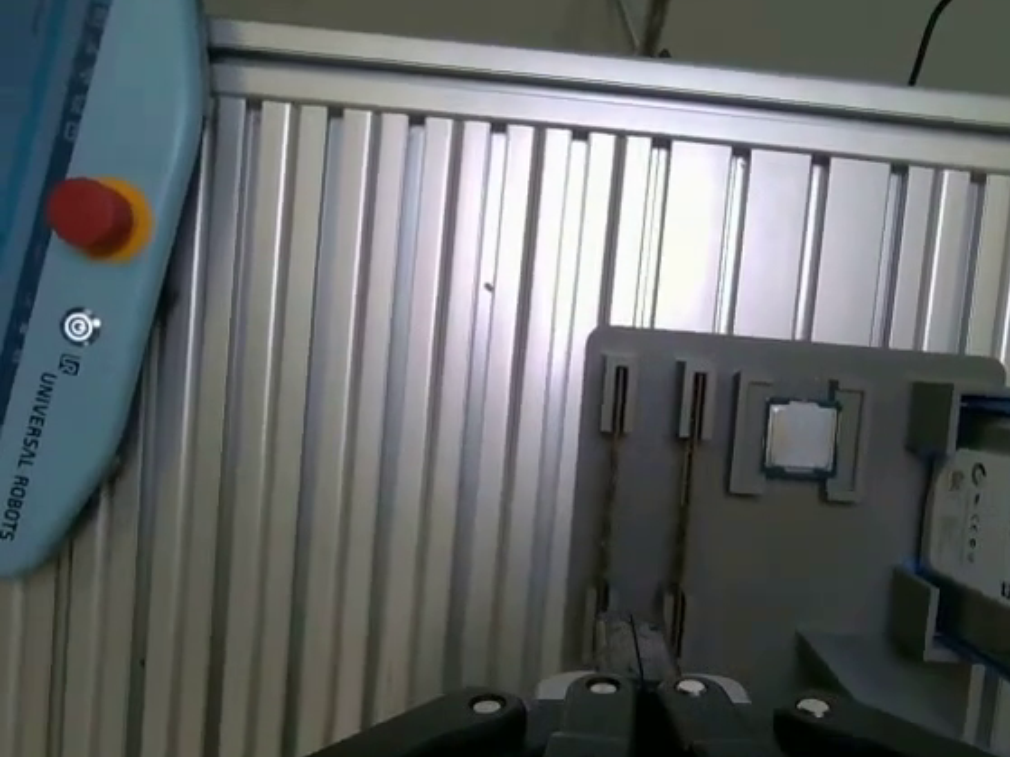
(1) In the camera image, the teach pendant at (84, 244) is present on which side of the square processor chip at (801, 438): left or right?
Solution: Left.
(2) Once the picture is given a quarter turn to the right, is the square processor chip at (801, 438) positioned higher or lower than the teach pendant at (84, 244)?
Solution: Lower.
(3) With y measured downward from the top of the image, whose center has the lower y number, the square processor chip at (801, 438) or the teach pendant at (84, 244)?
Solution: The teach pendant.
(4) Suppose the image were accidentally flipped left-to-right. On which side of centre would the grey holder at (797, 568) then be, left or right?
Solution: Left.
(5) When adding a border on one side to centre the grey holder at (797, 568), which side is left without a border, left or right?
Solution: Left.
